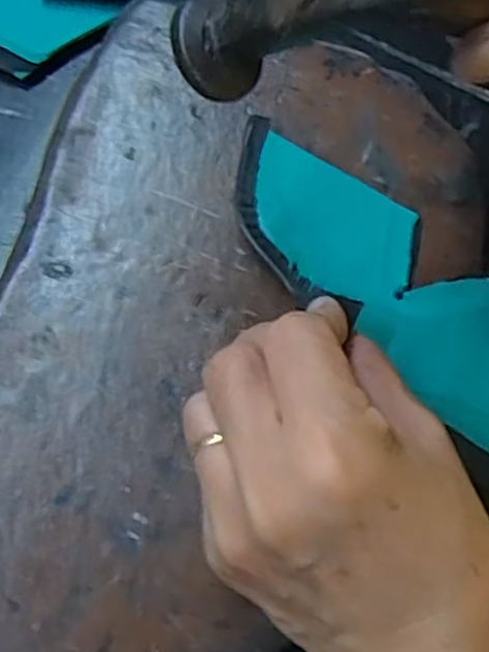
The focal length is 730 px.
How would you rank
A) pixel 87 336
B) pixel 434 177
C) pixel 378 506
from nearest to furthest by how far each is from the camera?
pixel 378 506
pixel 87 336
pixel 434 177

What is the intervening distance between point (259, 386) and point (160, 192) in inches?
4.23

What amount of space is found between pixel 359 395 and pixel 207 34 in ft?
0.343

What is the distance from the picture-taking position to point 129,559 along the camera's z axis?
239 mm

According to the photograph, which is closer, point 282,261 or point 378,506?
point 378,506

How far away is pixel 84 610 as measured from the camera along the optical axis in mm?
233

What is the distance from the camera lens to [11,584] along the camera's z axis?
0.234 m

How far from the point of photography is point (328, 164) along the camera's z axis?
11.11 inches

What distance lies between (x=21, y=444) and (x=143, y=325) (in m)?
0.059

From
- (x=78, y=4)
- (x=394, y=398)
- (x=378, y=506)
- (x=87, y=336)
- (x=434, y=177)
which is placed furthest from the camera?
(x=78, y=4)

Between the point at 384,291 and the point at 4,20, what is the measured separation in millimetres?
200

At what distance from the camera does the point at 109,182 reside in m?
0.280

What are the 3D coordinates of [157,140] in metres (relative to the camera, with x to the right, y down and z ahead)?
(-0.034, -0.073, 0.287)

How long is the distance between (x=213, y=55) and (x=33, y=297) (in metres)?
0.115

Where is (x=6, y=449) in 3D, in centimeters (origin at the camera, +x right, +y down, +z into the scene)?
(-8.1, 4.2, 24.6)

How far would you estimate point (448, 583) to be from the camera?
193mm

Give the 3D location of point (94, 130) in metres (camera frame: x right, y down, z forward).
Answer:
(-0.059, -0.077, 0.287)

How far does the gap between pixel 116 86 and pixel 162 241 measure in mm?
72

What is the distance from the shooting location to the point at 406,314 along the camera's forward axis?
0.880 feet

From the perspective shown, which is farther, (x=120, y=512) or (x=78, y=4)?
(x=78, y=4)

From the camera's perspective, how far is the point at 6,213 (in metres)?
0.295

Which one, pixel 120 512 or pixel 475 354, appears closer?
pixel 120 512

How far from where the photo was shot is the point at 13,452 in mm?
246
